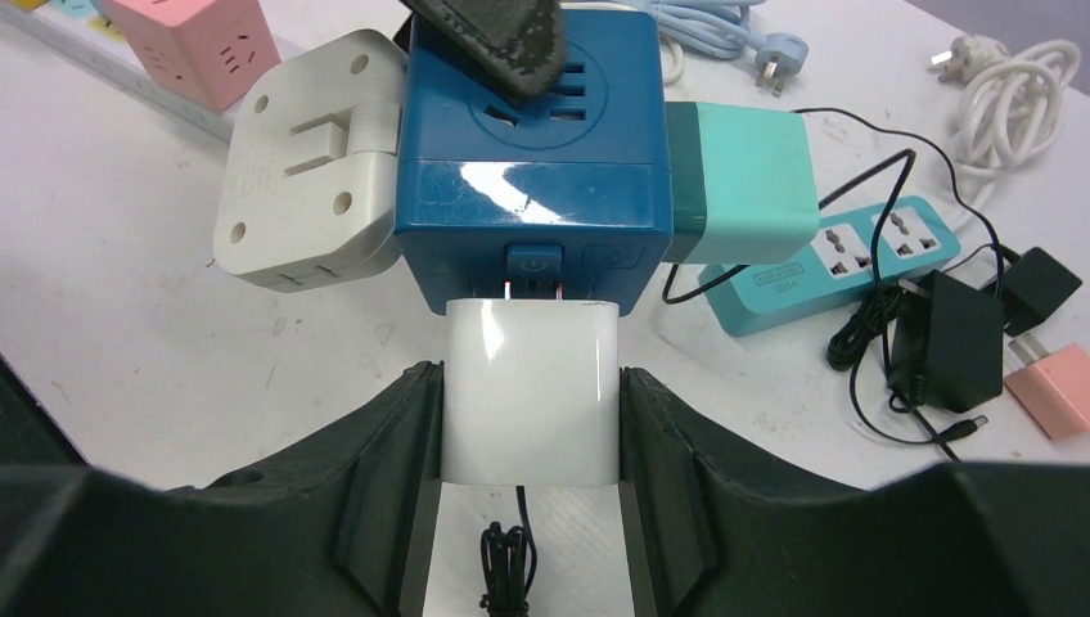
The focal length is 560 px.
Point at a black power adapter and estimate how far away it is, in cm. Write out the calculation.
Pixel: (947, 337)
Edges: (942, 408), (958, 282)
Apparent span = sqrt((958 - 942)^2 + (408 - 282)^2) = 127 px
Actual span ≈ 7.6 cm
Depth = focal length * actual span / apparent span = 560 * 7.6 / 127 = 33.5 cm
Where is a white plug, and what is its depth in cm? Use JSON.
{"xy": [305, 225], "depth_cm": 13.4}
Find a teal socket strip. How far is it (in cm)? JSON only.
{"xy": [823, 279], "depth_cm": 32.3}
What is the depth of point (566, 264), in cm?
12.7
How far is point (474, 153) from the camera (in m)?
0.12
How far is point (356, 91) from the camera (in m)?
0.14
